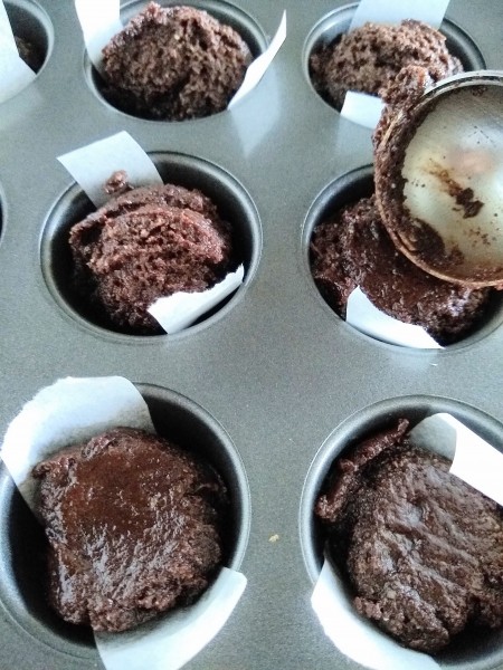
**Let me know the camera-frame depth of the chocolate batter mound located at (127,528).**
The chocolate batter mound located at (127,528) sits 0.280 m from the camera.

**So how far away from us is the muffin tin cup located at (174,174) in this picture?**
The muffin tin cup located at (174,174) is at a depth of 0.336 m.

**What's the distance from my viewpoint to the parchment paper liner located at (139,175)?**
Seen from the camera, the parchment paper liner located at (139,175) lies at a depth of 0.330 m.

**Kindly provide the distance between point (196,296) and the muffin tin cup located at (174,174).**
Measured in 3D, the distance from point (196,296) to the muffin tin cup located at (174,174) is 0.053 m.

